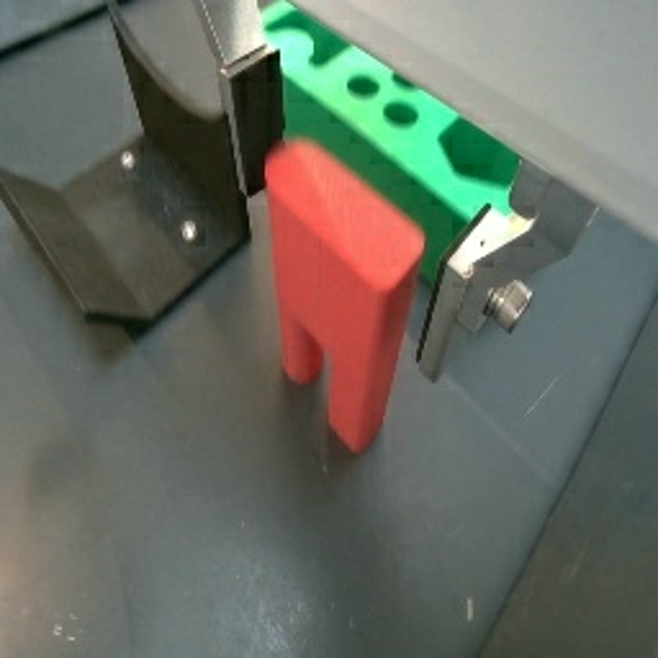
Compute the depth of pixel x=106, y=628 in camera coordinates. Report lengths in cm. 17.0
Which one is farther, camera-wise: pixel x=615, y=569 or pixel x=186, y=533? pixel x=186, y=533
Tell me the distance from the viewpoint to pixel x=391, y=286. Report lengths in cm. 12.5
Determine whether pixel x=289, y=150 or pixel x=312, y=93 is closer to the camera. pixel x=289, y=150
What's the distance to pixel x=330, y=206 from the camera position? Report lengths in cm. 13.8
